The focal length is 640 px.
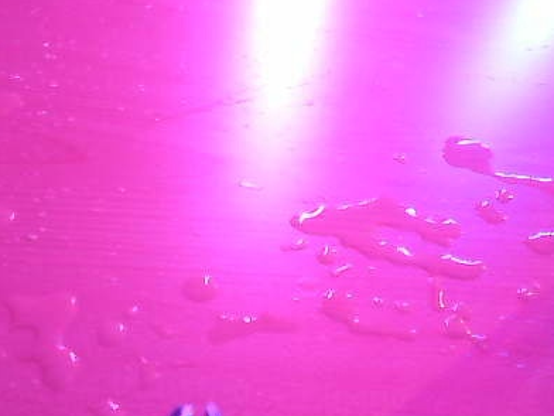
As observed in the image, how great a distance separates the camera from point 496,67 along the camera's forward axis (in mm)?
439

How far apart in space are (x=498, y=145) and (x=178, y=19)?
22.9 cm

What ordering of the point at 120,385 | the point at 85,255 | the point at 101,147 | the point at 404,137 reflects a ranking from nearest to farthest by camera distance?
the point at 120,385
the point at 85,255
the point at 101,147
the point at 404,137

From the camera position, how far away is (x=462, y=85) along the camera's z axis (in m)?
0.41

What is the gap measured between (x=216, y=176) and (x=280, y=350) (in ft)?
0.34

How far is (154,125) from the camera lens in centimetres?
34.4

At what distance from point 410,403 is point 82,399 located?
11.5cm

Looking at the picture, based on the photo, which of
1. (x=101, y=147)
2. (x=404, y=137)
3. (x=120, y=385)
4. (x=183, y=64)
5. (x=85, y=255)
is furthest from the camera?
(x=183, y=64)

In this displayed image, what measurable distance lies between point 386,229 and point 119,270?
124 millimetres

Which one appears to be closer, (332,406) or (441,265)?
(332,406)

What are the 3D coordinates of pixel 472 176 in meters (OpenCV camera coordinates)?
(0.103, -0.017, 0.342)

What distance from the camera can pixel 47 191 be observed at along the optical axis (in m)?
0.30

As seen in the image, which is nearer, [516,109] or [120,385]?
[120,385]

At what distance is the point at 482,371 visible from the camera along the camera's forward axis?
0.25 m

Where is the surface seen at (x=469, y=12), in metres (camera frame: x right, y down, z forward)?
(0.151, -0.154, 0.503)

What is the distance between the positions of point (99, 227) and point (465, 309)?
161mm

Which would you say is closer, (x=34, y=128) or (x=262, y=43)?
(x=34, y=128)

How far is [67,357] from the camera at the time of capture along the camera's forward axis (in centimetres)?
23.3

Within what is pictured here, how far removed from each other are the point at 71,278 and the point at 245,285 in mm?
71

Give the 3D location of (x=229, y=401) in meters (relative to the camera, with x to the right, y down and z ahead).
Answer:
(-0.017, 0.067, 0.228)

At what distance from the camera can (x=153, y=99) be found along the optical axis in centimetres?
36.2

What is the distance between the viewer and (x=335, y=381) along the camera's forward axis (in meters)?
0.24

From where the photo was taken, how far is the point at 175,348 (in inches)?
9.50
